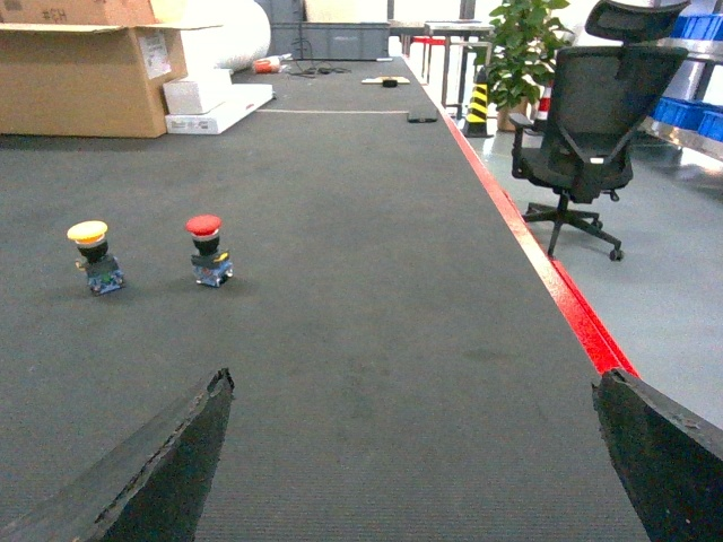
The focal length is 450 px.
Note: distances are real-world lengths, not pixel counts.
The spot at x=452, y=341 and the spot at x=189, y=156 are 82.1 centimetres apart.
The range from the camera to the spot at x=379, y=186 is 86.3 centimetres.
From the look of it, the spot at x=194, y=124 is 117.1 centimetres from the camera.
The estimated depth of the spot at x=131, y=311 from the camera is 50.1 centimetres.
Depth comparison of the spot at x=189, y=156 and the spot at x=523, y=363: the farther is the spot at x=189, y=156.
A straight line from the spot at x=194, y=124 to the spot at x=379, y=186 would be 60.6 centimetres long.
Along the camera's viewing axis, the spot at x=167, y=384 is 40.5 centimetres out.
